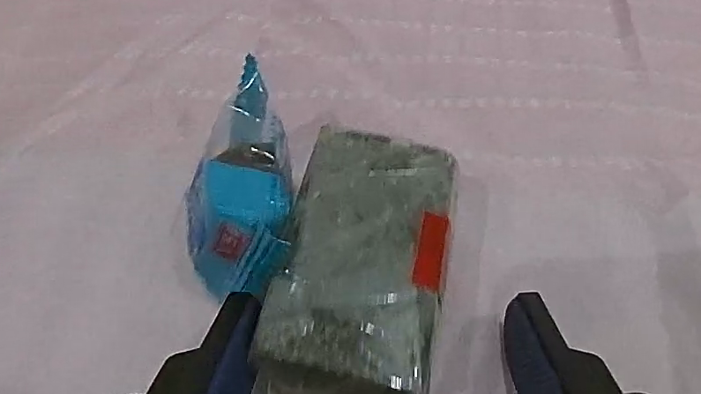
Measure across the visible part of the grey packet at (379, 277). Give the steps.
True span ~ 3.5 cm
Opposite edges: (285, 259), (443, 290)
Span in the image = sqrt((443 - 285)**2 + (290 - 259)**2) = 161 px
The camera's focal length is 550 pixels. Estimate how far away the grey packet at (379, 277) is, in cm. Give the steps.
Depth = focal length * true span / span in the image = 550 * 3.5 / 161 = 12.0 cm
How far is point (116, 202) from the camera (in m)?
0.158
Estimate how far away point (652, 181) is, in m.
0.154
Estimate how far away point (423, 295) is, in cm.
11.1
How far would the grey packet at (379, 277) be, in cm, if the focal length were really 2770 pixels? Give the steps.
Depth = focal length * true span / span in the image = 2770 * 3.5 / 161 = 60.2 cm
